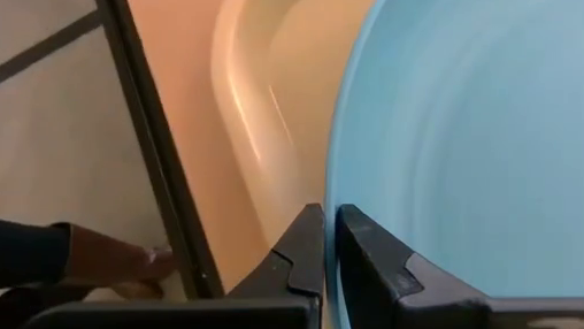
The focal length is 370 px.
Compute the depth of point x=50, y=190 in camera coordinates. (Unit: metres) Digits only. Answer: 0.991
Give me the range from the camera to point x=431, y=223. (Unit: metres) Digits only. Answer: 0.125
Please compute the straight-line distance between point x=32, y=196 and point x=51, y=81. (Unit: metres) Digits only. Answer: 0.318
Is point x=56, y=66 less than 0.43 m out from the lens? Answer: no
